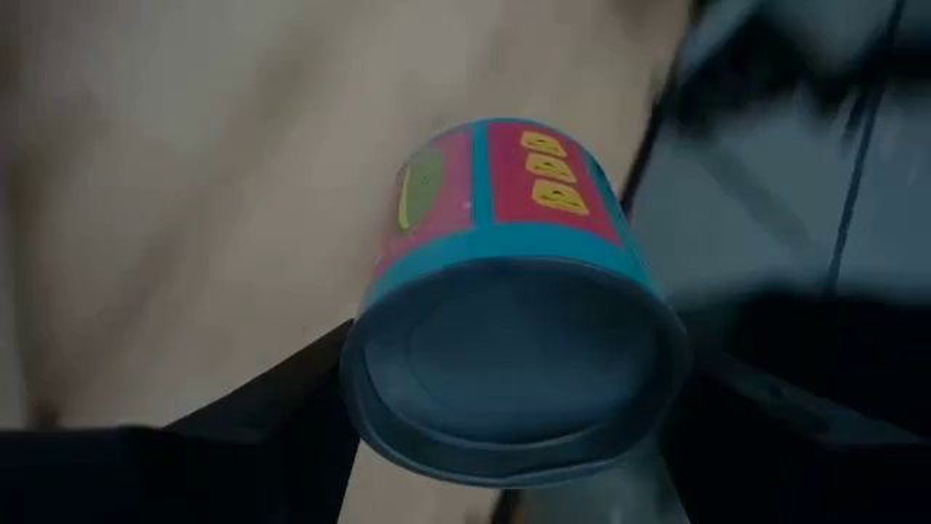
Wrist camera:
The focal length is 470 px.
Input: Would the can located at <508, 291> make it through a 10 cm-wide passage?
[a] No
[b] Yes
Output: b
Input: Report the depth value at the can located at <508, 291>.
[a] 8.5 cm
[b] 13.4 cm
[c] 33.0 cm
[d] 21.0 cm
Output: a
